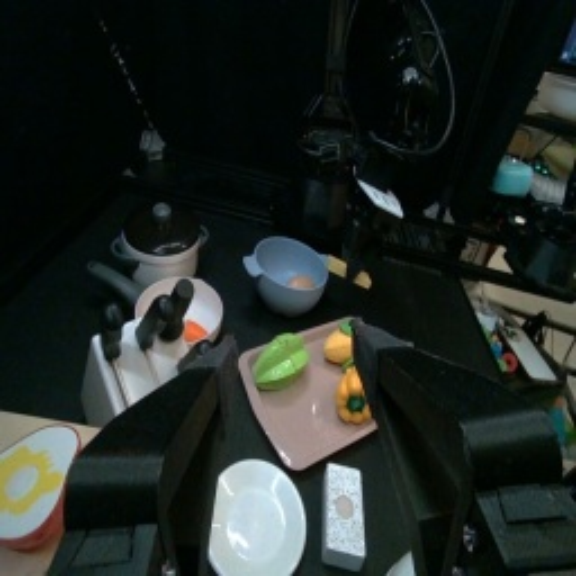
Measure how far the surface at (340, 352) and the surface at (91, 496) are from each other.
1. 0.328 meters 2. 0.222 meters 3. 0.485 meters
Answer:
3.
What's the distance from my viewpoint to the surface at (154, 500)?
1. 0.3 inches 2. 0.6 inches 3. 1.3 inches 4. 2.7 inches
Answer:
4.
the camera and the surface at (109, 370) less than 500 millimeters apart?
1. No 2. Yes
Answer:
2.
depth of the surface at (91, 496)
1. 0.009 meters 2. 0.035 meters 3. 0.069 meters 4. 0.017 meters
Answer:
3.
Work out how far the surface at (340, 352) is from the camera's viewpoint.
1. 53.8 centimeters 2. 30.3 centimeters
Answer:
1.
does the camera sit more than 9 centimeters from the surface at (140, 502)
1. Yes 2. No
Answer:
2.
